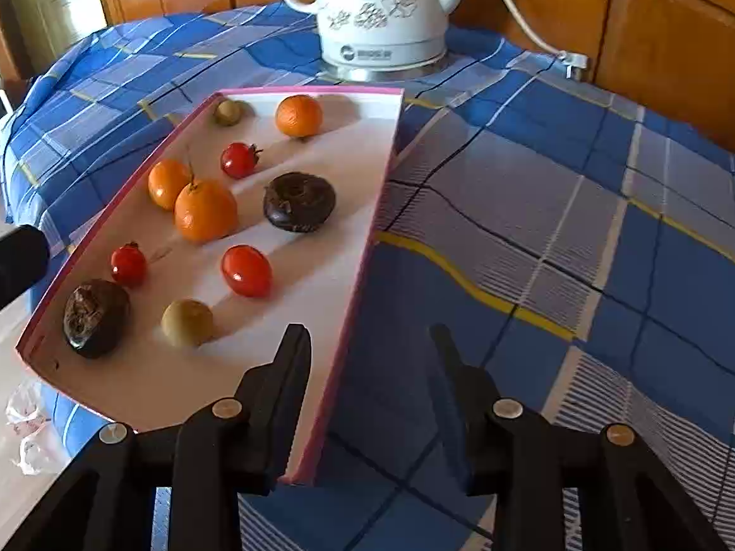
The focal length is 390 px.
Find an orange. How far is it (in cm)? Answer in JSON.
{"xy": [298, 113], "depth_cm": 30.1}
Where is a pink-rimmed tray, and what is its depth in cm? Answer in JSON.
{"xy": [148, 384], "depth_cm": 17.1}
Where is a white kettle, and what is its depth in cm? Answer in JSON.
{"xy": [382, 2], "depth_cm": 33.9}
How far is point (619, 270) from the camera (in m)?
0.217
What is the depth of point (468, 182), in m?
0.273
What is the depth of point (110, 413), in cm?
15.7
